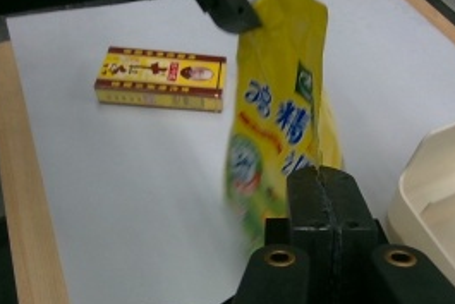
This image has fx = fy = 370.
(1) If the yellow-red box at pixel <146, 78> were pushed directly toward the centre of the photo, which way would it move in the image, right or left?
Solution: right
(2) Sharing only one half of the picture, right or left, which half would mostly leave out the yellow-red box at pixel <146, 78>?
Solution: right
